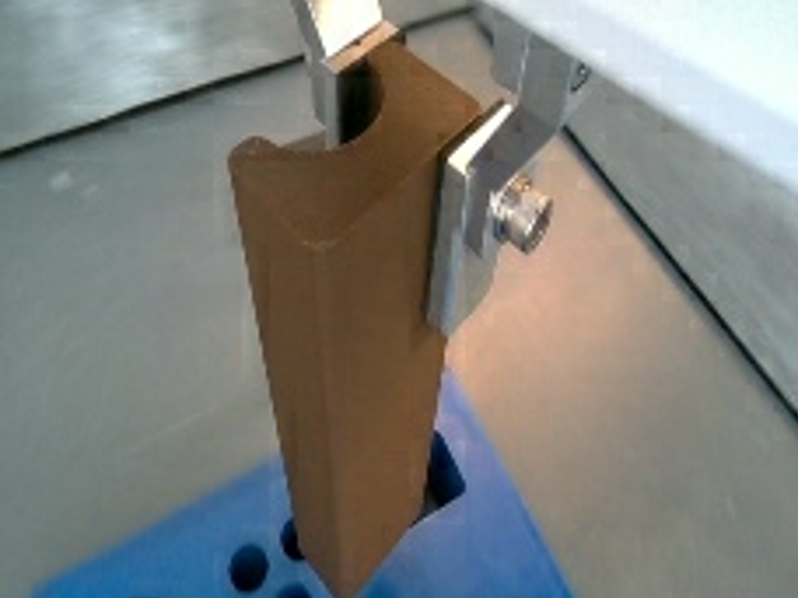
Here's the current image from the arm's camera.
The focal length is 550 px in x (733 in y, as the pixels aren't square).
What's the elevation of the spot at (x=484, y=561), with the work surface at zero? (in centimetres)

Roughly 4.9 cm.

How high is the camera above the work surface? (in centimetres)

Roughly 30.7 cm.

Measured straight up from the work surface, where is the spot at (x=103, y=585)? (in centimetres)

Roughly 5.0 cm.

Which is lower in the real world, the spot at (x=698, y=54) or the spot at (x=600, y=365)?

The spot at (x=600, y=365).

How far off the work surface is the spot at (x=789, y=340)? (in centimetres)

Roughly 2.1 cm.

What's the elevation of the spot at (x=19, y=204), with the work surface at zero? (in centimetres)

Roughly 0.0 cm.

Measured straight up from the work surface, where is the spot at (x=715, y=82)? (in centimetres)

Roughly 27.0 cm.

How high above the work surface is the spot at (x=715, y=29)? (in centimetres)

Roughly 27.4 cm.

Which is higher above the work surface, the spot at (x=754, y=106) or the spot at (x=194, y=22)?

The spot at (x=754, y=106).

